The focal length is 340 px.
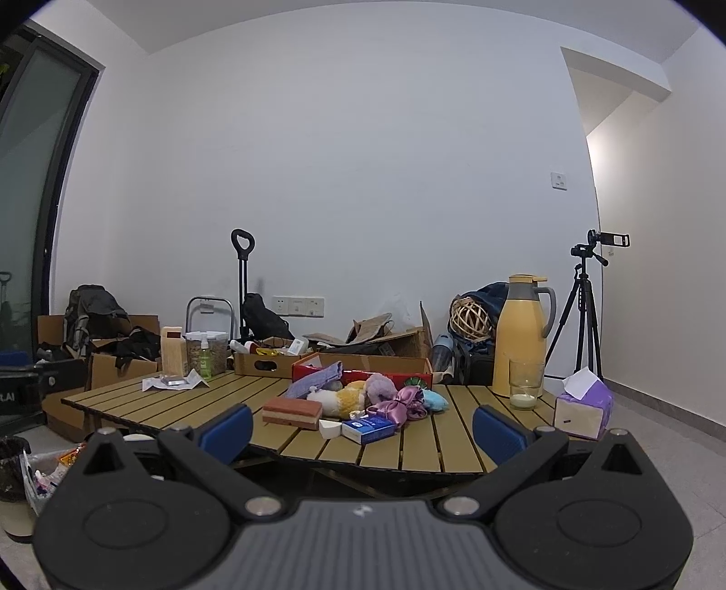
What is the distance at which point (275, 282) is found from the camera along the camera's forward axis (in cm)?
159.4

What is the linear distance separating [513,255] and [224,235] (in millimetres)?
1439

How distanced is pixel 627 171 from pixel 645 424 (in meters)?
2.09

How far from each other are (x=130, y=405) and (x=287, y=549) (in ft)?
2.45

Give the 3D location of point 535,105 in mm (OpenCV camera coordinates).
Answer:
(936, -1215, 1380)

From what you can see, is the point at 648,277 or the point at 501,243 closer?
the point at 501,243

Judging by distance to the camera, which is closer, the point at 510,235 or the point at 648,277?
the point at 510,235

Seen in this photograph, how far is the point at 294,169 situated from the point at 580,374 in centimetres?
153.6

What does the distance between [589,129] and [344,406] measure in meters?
3.87

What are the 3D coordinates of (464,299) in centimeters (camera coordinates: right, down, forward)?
(42.1, -11.9, 138.2)

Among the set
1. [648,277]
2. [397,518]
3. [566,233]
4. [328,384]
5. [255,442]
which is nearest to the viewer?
[397,518]

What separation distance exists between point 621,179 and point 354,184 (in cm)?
248.5

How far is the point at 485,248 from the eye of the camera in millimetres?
1472

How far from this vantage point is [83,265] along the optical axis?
5.098ft

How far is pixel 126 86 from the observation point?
5.230ft

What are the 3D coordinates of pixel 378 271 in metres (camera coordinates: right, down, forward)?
(0.063, -0.258, 1.535)

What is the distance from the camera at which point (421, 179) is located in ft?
4.88

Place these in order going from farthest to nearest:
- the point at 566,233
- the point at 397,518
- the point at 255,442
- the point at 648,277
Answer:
the point at 648,277, the point at 566,233, the point at 255,442, the point at 397,518

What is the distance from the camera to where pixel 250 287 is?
1609 millimetres

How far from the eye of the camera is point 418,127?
1.47 metres

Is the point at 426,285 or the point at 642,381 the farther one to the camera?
the point at 642,381

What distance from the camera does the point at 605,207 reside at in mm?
2429

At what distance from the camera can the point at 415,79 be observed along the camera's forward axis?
1.44m
